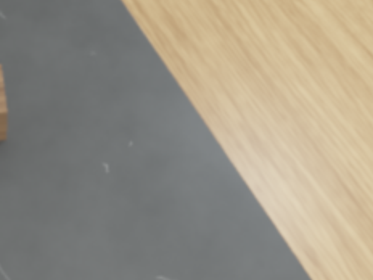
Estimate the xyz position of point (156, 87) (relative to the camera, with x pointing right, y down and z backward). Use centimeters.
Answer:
(-2.0, -3.5, -42.0)

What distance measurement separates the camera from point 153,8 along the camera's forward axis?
153.9 cm

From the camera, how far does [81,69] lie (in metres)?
0.411

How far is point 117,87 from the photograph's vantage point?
41.2 cm

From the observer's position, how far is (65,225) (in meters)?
0.352

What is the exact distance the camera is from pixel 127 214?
366 mm

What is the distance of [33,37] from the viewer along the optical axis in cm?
41.4

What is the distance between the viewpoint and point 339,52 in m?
1.620

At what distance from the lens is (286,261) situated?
1.242ft

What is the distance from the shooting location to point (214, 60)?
1504mm
